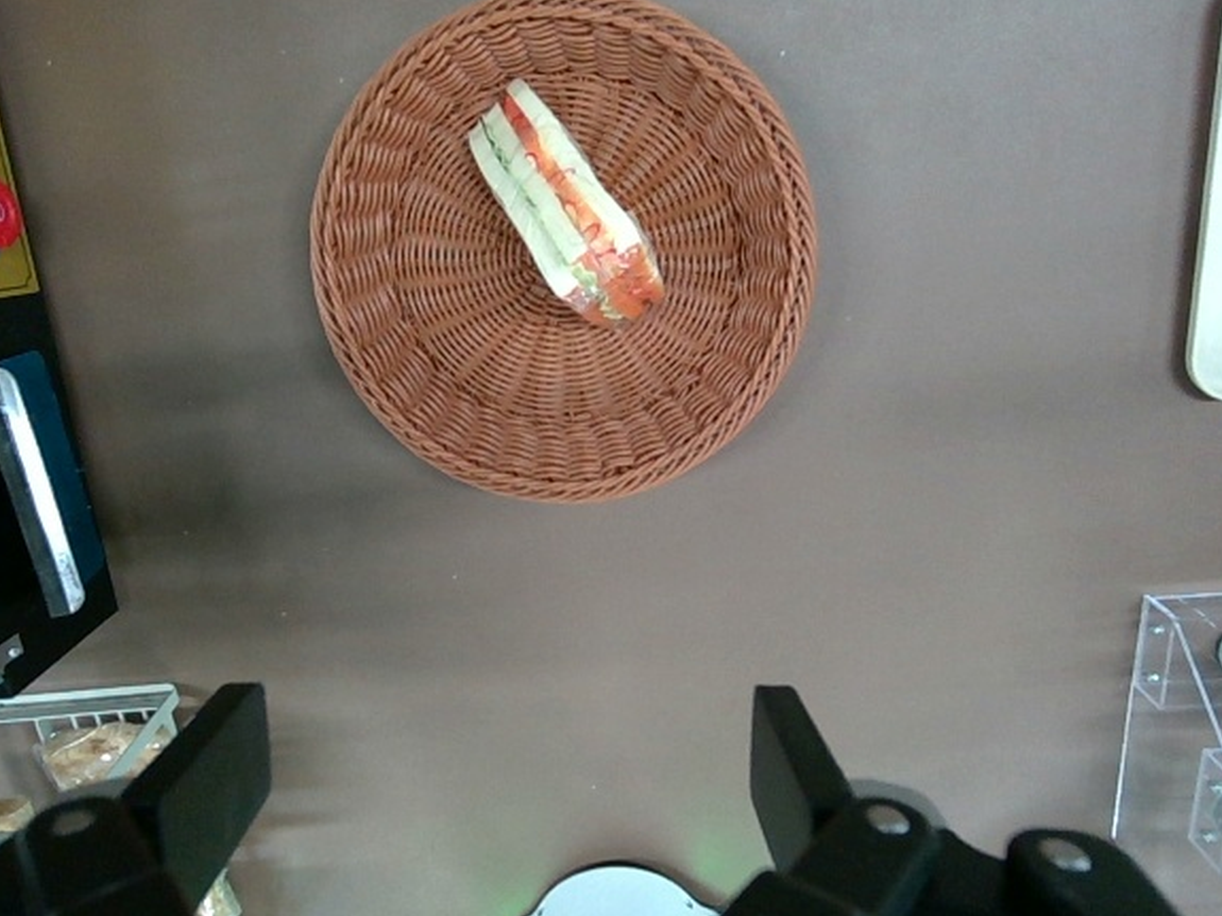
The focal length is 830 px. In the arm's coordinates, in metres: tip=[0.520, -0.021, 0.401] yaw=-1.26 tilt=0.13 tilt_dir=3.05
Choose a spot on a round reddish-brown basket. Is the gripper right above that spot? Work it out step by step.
Round reddish-brown basket: at (536, 402)
Spot straight below the gripper: (584, 347)
Error right in the image ≈ -0.032 m
Error up in the image ≈ -0.037 m
Image right, in the arm's axes = (cos(yaw), sin(yaw)) = (cos(-1.26), sin(-1.26)) = (0.306, -0.952)
Image up, in the arm's axes = (-sin(yaw), cos(yaw)) = (0.952, 0.306)
Move = error right × image right + error up × image up = -0.032 × (0.306, -0.952) + (-0.037) × (0.952, 0.306) = (-0.045, 0.019) m
New position = tip + move = (0.520, -0.021) + (-0.045, 0.019) = (0.475, -0.002) m
Distance to move = √((-0.045)² + 0.019²) = 0.049 m
Lined up (within 0.02 m)? 0.049 ≥ 0.02, so no
